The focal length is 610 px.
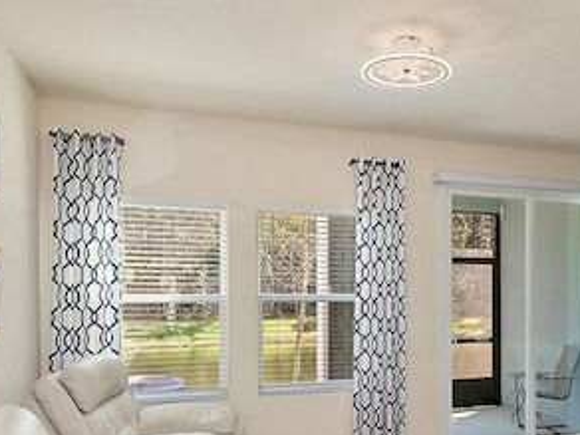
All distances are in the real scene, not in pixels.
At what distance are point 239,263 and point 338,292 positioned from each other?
0.82 meters

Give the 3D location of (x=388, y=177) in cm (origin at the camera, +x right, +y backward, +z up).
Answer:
(80, -488, 31)

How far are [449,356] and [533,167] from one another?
6.16 ft

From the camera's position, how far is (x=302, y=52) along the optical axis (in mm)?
3437

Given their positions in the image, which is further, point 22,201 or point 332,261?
point 332,261

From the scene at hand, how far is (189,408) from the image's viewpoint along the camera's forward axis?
3887 mm

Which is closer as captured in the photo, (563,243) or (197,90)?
(197,90)

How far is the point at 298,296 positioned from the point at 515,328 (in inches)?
81.8

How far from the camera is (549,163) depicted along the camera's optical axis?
5324mm

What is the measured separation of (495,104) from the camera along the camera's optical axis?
413cm

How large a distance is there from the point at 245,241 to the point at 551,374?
120 inches

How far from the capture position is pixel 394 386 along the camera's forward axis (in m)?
4.65

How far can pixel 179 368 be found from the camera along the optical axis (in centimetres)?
444

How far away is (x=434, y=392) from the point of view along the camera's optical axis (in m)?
4.81

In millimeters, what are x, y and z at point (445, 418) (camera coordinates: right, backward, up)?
(1305, -4791, -1682)

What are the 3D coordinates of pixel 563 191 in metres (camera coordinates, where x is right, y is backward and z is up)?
(2.48, -5.26, 0.24)

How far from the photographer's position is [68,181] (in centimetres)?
433

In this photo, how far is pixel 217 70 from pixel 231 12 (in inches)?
30.2

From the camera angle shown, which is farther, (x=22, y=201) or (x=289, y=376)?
(x=289, y=376)

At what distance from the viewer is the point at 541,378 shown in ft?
16.8

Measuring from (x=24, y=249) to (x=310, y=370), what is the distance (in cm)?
213
